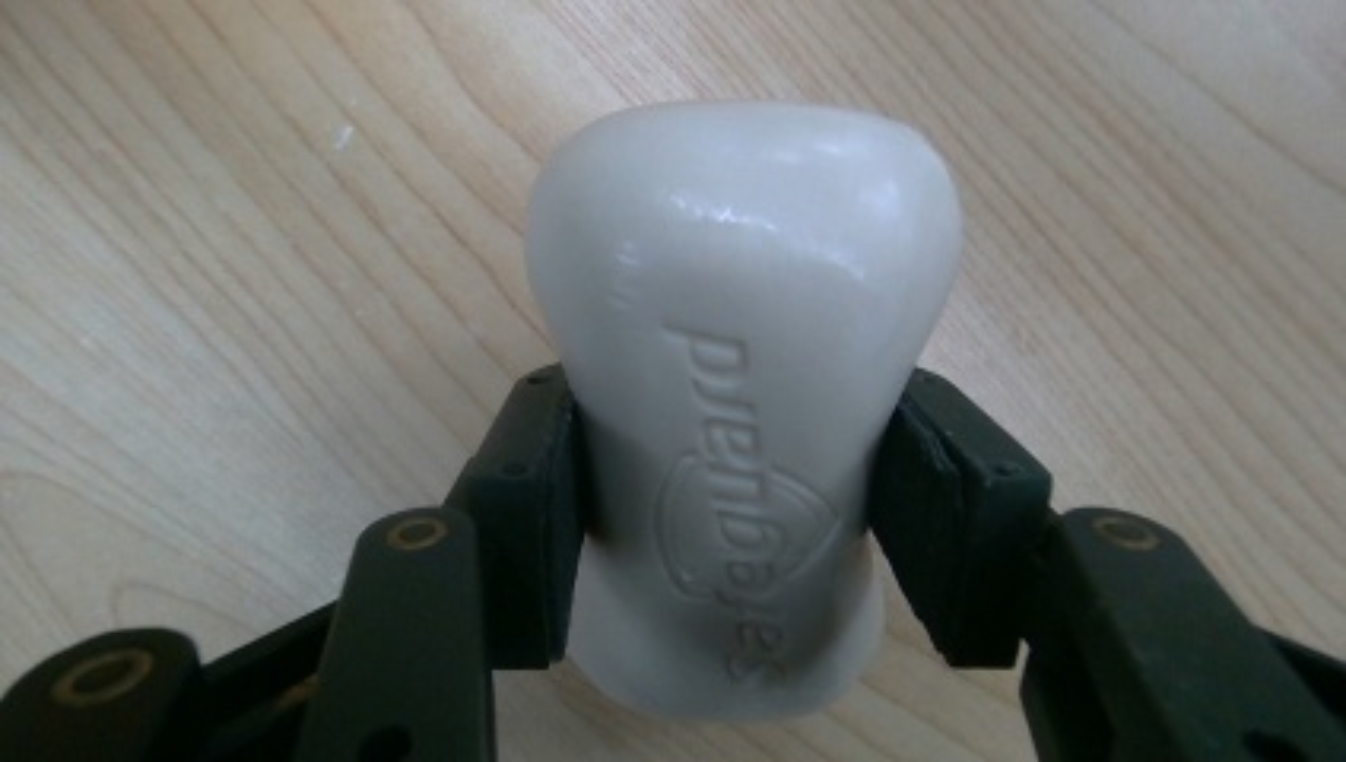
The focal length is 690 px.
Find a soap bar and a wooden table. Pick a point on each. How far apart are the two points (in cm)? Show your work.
Soap bar: at (738, 382), depth ~ 7.8 cm
Wooden table: at (204, 287), depth ~ 12.4 cm
Offset across the image ~ 9.4 cm
Depth offset = 12.4 - 7.8 = 4.6 cm
Straight-line distance = sqrt(offset across the image**2 + depth offset**2) = sqrt(9.4**2 + 4.6**2) = 10.5 cm
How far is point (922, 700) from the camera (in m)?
0.13
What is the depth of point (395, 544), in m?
0.07
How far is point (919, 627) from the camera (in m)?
0.13
